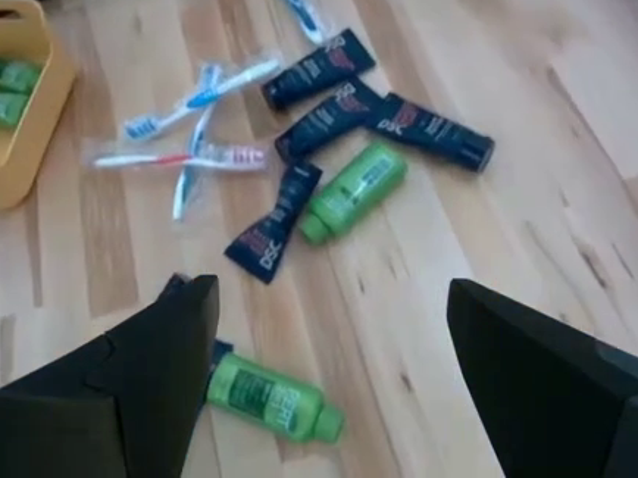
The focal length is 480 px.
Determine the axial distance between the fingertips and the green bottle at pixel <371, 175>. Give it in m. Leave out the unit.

0.265

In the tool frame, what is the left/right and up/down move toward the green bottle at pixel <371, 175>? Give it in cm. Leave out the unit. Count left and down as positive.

-5.3, 4.6

